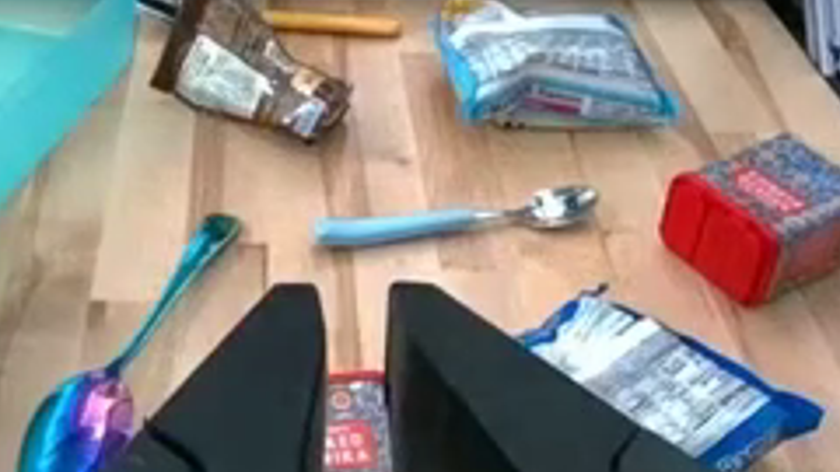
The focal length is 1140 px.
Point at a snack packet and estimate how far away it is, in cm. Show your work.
Location: (544, 68)
Edge pixels: (444, 58), (653, 70)
Size in pixels = √((653 − 444)² + (70 − 58)²) = 209 px
Physical size ≈ 12.5 cm
Depth = focal length × physical size ÷ size in pixels = 1140 × 12.5 ÷ 209 = 68.2 cm
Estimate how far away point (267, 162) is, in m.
0.652
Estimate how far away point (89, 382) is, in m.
0.475
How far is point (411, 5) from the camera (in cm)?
80.5
